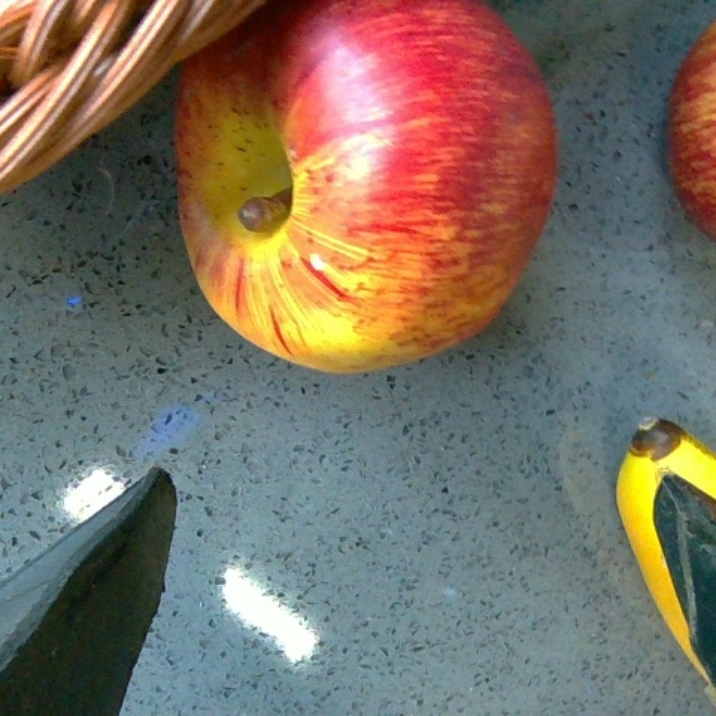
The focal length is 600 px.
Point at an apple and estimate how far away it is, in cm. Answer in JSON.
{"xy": [364, 179], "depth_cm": 8.4}
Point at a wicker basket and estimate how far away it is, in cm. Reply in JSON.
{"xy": [15, 88], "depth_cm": 7.5}
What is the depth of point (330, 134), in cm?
8.4
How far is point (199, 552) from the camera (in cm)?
17.3
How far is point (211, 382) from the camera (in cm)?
16.1
